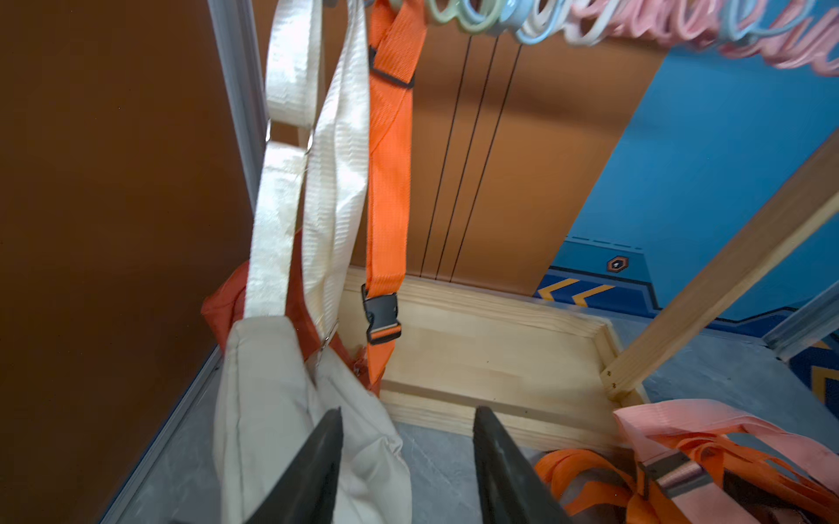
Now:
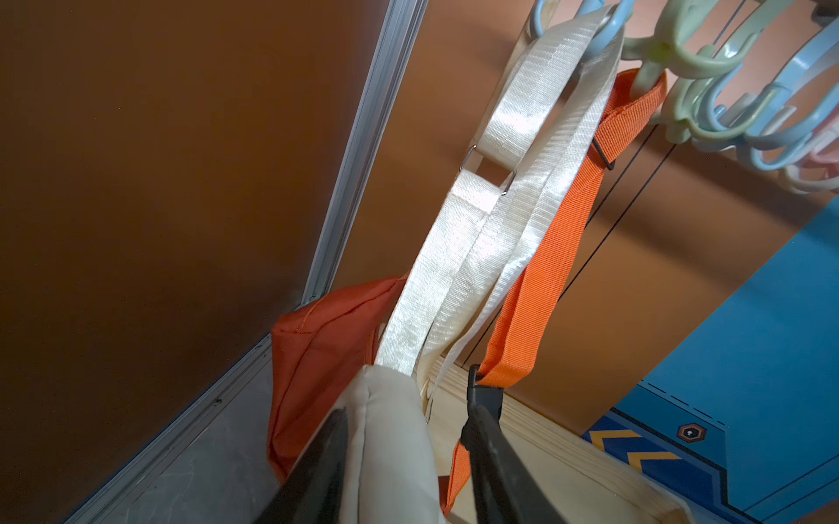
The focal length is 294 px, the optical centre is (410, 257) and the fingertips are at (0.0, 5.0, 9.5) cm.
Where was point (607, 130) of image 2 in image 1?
[384, 56]
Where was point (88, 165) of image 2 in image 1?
out of view
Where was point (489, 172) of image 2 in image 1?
[282, 135]
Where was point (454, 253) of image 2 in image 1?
[286, 212]
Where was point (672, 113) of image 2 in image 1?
[434, 18]
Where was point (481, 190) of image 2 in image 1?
[286, 153]
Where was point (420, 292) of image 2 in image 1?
[268, 253]
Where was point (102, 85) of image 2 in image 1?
out of view
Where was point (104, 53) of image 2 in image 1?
out of view
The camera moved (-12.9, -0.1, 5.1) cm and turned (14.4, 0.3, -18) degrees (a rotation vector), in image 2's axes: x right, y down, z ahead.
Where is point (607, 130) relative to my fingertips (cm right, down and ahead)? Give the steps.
Same point in image 1: (384, 56)
Lens distortion: small
Corrected for the turn = (384, 56) rotated by (-14.4, -0.3, 18) degrees = (431, 151)
Shift in x = 431 - 607 = -176 px
Pixels from centre = 431 - 410 = 21 px
Depth = (focal length * move right - pixels from centre * move ahead) / shift = (294 * (-12.9) - 21 * 5.1) / (-176) = (-3792.6 - 107.1) / (-176) = -3899.7 / (-176) = 22.2 cm
Right of the camera ~ 14.9 cm
Down from the camera ~ -9.0 cm
From the fingertips = (right, down, depth) - fingertips = (14.9, -9.0, 22.2) - (0.0, 5.0, 9.5) = (14.9, -14.0, 12.7) cm
Is that point where the fingertips would close? no
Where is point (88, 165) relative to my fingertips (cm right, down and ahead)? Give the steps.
Same point in image 1: out of view, so can't triangulate
Depth by eye ~ 16.8 cm
Right of the camera ~ -18.5 cm
Down from the camera ~ -4.9 cm
From the fingertips = (right, down, depth) - fingertips = (-18.5, -4.9, 16.8) - (0.0, 5.0, 9.5) = (-18.5, -9.9, 7.3) cm
Is that point where the fingertips would close? no
